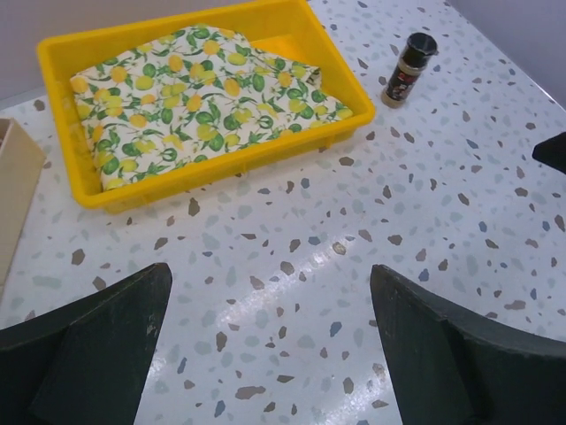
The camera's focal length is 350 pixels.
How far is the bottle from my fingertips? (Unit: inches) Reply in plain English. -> Roughly 16.7 inches.
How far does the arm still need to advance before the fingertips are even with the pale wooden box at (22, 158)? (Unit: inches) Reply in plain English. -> 8.8 inches.
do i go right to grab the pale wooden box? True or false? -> false
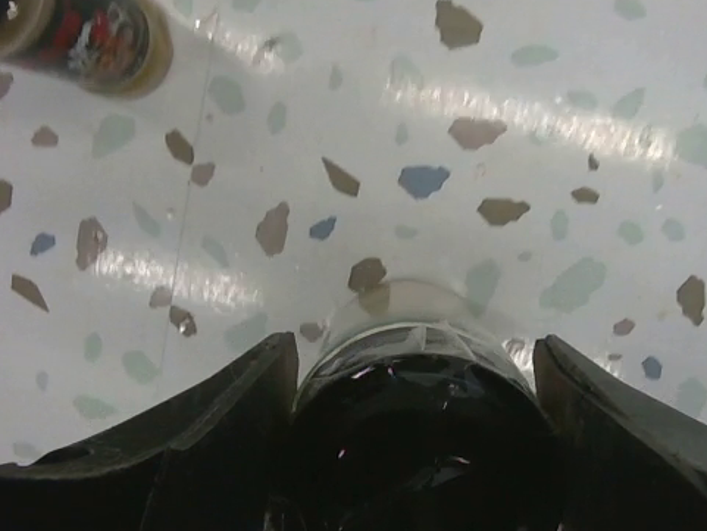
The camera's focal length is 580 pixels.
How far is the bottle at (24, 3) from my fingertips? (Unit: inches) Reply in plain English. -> Roughly 5.0 inches.
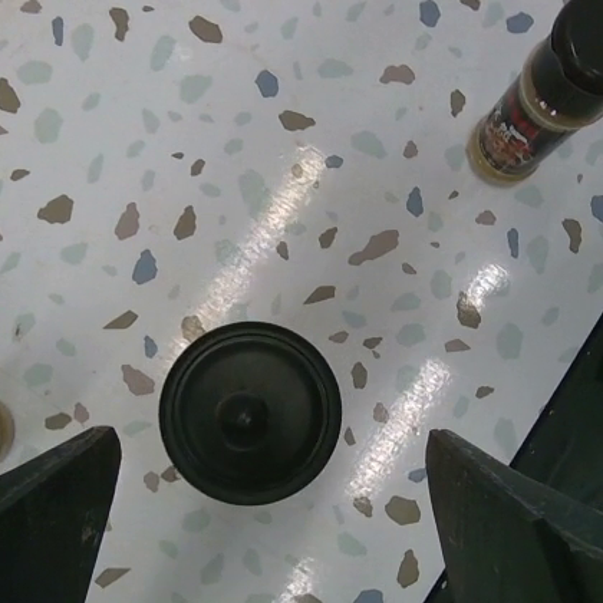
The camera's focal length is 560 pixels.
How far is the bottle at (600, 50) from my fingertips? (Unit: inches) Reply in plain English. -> Roughly 7.3 inches.
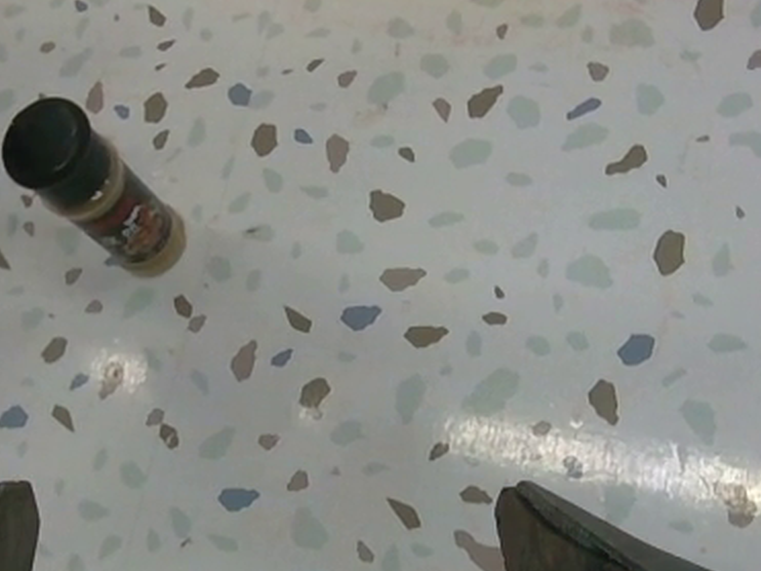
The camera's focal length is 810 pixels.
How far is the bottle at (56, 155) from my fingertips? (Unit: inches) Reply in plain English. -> Roughly 8.9 inches.
